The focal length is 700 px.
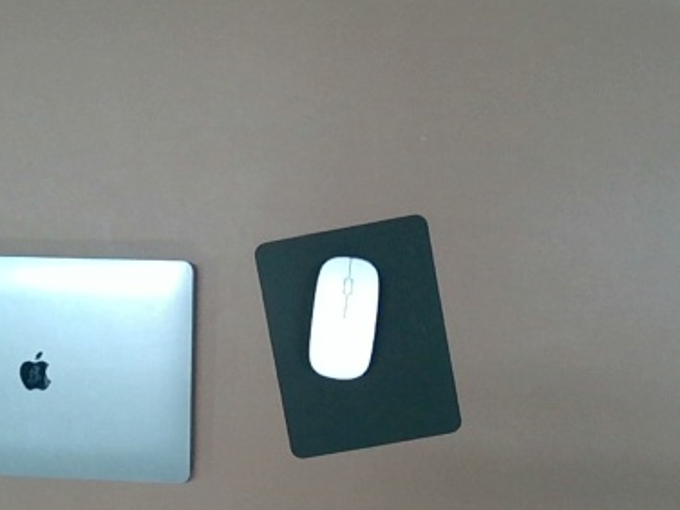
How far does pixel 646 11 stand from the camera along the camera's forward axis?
679mm

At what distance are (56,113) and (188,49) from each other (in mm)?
138

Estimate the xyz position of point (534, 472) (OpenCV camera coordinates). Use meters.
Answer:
(0.185, 0.207, 0.658)

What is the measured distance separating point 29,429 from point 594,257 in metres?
0.56

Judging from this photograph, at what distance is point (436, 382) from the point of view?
66.0cm

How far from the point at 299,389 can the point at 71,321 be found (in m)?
0.23

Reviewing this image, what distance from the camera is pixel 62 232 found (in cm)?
65.9

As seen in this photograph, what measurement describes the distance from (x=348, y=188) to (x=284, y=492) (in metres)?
0.29

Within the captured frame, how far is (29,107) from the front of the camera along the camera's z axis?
66.3 centimetres

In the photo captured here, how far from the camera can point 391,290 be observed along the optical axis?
662mm

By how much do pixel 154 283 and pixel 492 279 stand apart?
316 mm

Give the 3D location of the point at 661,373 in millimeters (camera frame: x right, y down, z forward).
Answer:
(302, 112, 664)

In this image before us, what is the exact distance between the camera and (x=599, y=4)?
67.8 centimetres

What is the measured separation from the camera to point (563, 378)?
663 millimetres

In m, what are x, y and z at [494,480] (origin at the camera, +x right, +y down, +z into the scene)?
(0.147, 0.214, 0.657)

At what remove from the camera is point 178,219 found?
0.66 meters

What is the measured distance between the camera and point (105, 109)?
2.181 ft

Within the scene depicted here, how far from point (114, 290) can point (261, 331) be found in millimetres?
143
